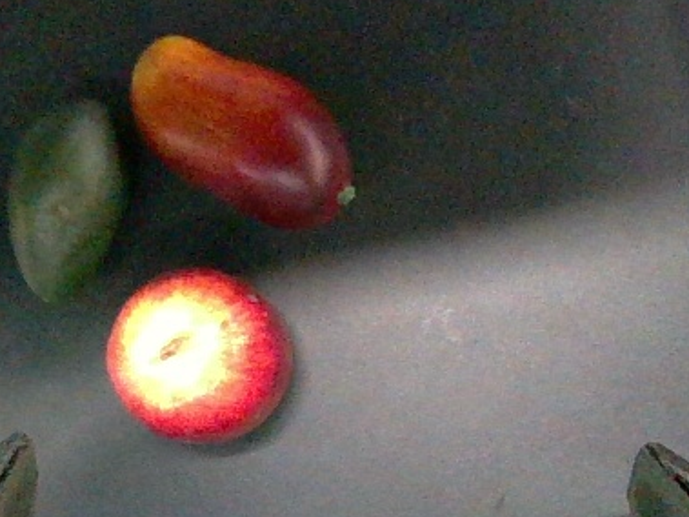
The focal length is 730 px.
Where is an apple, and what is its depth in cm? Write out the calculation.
Position in the image: (197, 348)
Endpoints: (134, 293), (263, 421)
Size in the image = √((263 - 134)² + (421 - 293)²) = 182 px
Real size ≈ 7.7 cm
Depth = focal length × real size / size in the image = 730 × 7.7 / 182 = 30.9 cm
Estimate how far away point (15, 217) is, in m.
0.336
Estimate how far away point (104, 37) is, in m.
0.378
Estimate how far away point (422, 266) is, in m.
0.346
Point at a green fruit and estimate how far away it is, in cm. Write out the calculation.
Position in the image: (68, 175)
Endpoints: (66, 108), (66, 295)
Size in the image = 295 - 108 = 187 px
Real size ≈ 8.8 cm
Depth = focal length × real size / size in the image = 730 × 8.8 / 187 = 34.4 cm
